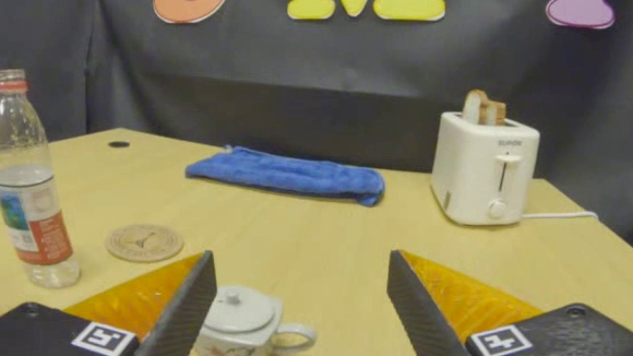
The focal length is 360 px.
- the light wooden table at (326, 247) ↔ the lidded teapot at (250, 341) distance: 254 mm
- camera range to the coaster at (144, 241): 398 mm
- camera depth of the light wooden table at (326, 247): 449 mm
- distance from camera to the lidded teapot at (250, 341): 201 mm
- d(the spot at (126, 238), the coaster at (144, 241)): 28 mm
